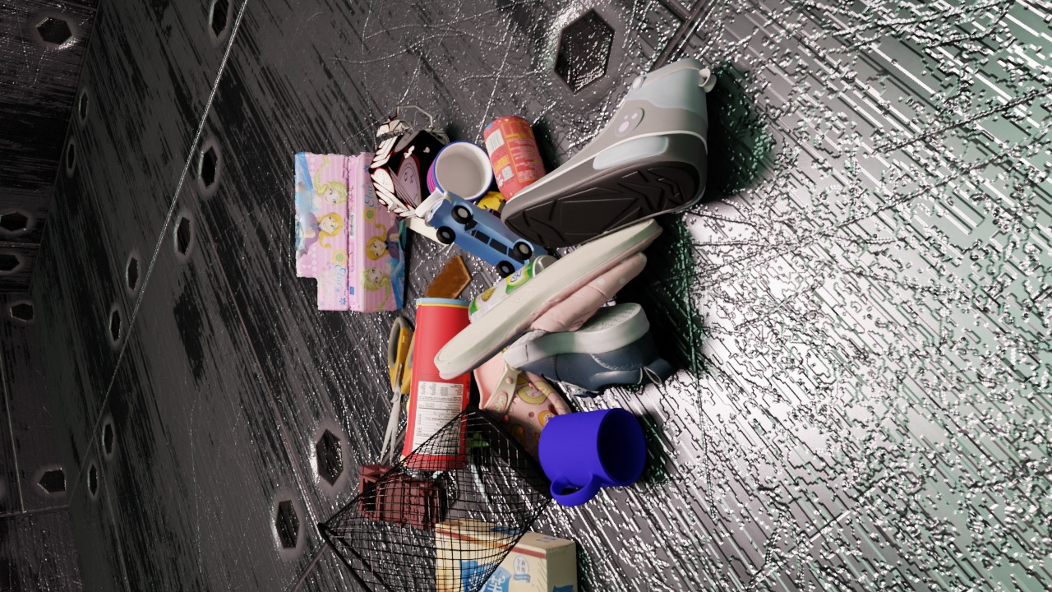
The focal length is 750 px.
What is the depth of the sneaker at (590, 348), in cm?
81.7
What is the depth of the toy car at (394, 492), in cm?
108.8
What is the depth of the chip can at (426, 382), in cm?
97.9
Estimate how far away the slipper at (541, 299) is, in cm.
77.3
